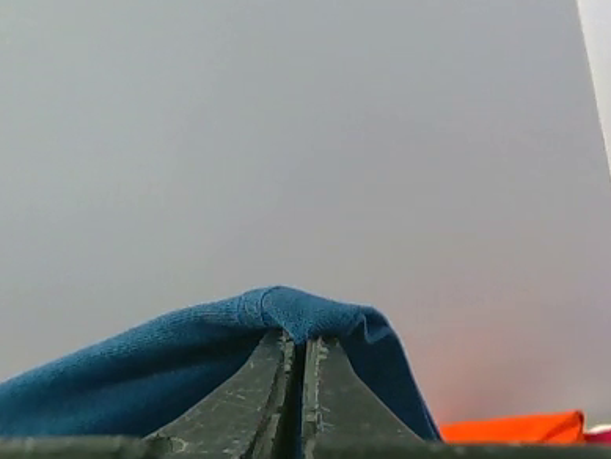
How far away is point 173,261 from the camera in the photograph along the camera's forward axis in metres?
0.789

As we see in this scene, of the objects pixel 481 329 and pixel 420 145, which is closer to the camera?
pixel 420 145

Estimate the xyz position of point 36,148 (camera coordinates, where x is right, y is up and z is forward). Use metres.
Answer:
(-0.316, 0.095, 0.740)

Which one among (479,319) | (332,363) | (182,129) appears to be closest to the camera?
(332,363)

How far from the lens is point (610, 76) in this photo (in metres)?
0.635

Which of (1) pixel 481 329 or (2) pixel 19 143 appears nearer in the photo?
(2) pixel 19 143

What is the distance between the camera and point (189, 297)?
0.808m

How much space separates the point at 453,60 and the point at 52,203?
19.82 inches

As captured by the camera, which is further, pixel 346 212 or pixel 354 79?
pixel 346 212

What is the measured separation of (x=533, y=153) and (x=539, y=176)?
0.102 ft

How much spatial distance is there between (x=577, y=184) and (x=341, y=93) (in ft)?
0.996

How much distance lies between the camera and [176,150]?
735 mm

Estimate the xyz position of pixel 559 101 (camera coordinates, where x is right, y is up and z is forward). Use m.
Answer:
(0.290, 0.145, 0.697)

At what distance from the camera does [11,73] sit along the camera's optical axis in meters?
0.709

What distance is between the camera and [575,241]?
75.9 cm

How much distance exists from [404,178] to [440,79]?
121mm

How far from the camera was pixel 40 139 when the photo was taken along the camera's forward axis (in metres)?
0.736

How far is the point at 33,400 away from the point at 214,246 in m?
0.621

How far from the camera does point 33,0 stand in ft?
2.228

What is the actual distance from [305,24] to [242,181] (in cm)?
19.3

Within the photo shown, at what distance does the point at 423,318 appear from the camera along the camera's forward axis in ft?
2.650

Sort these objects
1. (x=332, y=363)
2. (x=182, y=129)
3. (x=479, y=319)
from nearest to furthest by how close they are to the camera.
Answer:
(x=332, y=363)
(x=182, y=129)
(x=479, y=319)

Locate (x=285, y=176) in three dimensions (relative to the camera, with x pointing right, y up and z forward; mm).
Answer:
(-24, 62, 743)
